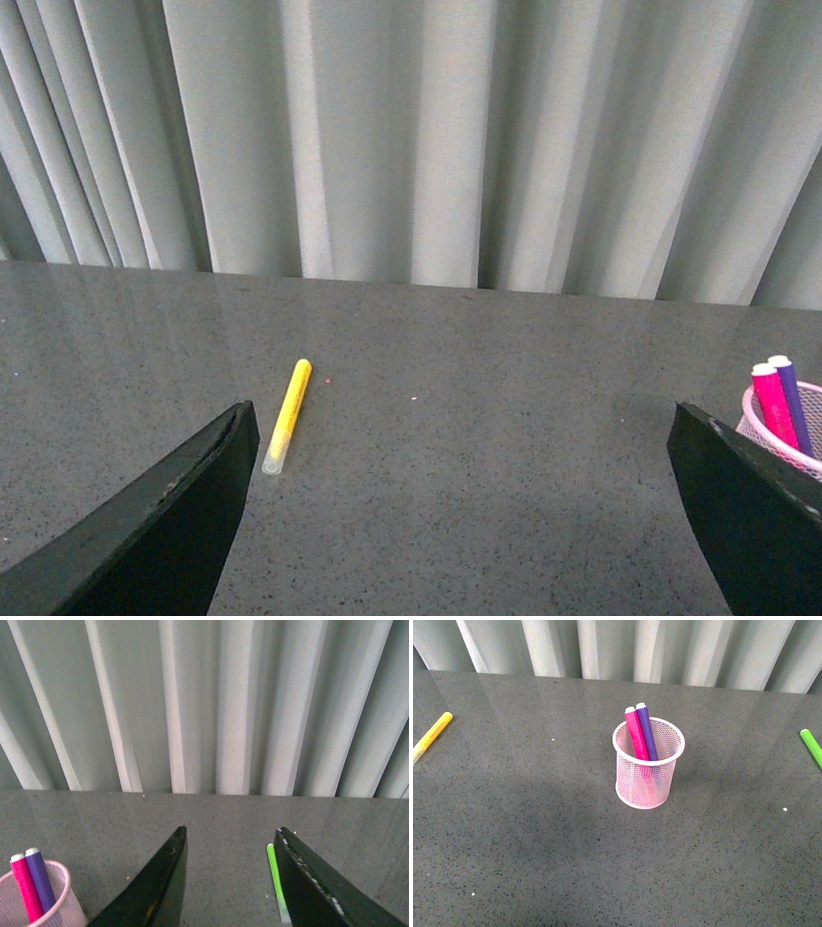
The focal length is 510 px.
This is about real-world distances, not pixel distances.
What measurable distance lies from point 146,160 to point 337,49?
265 millimetres

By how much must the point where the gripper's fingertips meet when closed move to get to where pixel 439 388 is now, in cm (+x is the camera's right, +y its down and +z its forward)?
(1.9, 4.9, 39.4)

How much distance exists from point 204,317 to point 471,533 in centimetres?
39.3

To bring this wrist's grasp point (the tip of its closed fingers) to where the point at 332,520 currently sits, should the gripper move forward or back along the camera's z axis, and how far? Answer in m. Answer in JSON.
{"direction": "forward", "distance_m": 0.263}

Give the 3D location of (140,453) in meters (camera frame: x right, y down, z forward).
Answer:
(-0.217, 0.111, 0.409)

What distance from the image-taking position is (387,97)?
22.81 inches

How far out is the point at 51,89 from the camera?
0.550 metres

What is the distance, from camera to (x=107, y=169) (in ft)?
1.957

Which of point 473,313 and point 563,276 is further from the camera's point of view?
point 563,276

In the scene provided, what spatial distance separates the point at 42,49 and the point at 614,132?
628 millimetres

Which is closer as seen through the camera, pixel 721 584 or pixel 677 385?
pixel 721 584

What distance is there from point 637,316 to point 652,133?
21.5 centimetres

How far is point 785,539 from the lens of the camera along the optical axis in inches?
2.84

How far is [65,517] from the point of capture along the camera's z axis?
0.357 metres

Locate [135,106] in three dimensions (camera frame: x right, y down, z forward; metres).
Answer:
(-0.308, -0.234, 0.568)

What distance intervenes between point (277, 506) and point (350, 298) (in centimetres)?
31.5

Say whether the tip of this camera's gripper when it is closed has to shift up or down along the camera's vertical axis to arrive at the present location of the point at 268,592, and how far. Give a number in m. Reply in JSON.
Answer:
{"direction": "down", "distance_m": 0.151}

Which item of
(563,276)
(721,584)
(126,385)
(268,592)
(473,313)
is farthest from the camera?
(563,276)

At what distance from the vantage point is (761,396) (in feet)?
1.163

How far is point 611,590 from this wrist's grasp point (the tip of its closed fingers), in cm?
30.0

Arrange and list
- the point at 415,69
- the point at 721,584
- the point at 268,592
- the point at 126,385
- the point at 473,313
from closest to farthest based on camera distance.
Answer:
the point at 721,584, the point at 268,592, the point at 126,385, the point at 415,69, the point at 473,313

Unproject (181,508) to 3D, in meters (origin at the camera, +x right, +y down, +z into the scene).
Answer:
(-0.033, 0.028, 0.073)

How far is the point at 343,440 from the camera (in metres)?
0.431

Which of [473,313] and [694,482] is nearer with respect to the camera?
[694,482]

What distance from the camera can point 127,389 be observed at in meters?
0.476

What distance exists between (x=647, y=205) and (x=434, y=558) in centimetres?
48.2

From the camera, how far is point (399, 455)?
0.420 m
